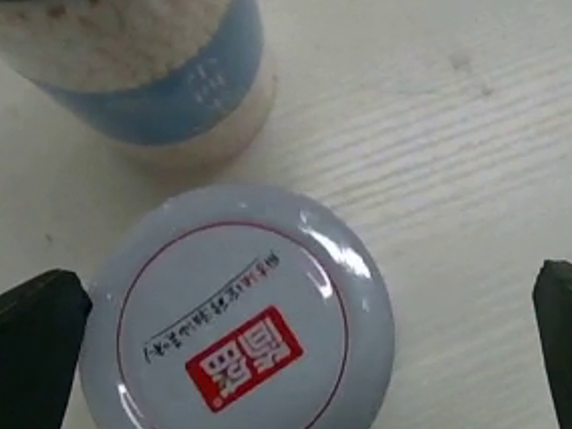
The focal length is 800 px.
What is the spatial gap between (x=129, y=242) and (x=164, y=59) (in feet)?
0.121

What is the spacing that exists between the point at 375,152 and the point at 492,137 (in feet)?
0.123

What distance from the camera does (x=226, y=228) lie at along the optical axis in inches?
6.12

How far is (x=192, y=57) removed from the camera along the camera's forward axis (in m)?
0.165

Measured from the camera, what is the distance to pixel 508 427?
0.237m

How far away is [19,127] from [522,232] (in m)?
0.165

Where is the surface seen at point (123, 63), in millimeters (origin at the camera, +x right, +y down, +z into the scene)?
(-31, -29, 151)

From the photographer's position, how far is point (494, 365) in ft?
0.788

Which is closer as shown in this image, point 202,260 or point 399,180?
point 202,260

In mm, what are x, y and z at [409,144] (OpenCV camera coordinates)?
(40, -23, 251)

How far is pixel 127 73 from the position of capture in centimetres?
15.6

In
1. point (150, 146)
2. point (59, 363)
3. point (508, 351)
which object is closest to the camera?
point (59, 363)

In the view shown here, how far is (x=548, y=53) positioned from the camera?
252 millimetres

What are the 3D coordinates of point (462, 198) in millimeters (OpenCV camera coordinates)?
(56, -5, 248)

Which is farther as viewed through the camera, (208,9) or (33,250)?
(33,250)

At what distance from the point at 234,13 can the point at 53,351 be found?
79 mm

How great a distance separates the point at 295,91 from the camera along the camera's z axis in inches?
10.09

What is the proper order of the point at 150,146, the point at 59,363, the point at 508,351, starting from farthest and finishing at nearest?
the point at 508,351
the point at 150,146
the point at 59,363

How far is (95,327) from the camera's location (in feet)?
0.510

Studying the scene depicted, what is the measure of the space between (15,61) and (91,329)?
5.4cm

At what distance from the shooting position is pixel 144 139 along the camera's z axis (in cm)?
20.7

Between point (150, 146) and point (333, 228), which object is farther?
point (150, 146)

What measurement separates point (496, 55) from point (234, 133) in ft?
0.296
